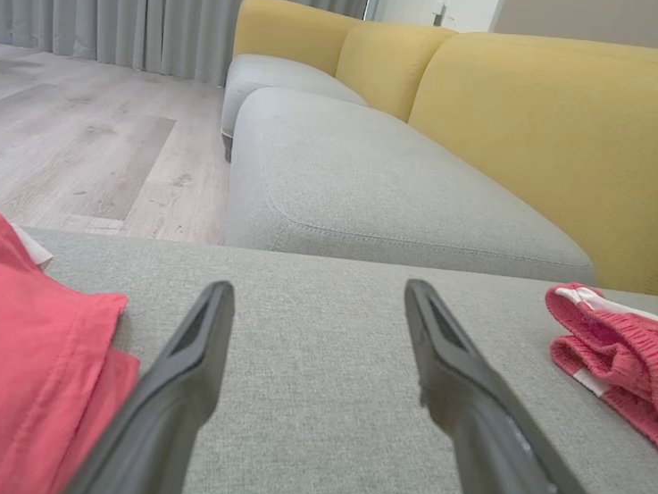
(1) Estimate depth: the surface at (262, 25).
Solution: Roughly 253 cm.
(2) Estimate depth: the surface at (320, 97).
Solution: Roughly 137 cm.
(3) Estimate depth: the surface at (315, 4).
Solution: Roughly 330 cm.
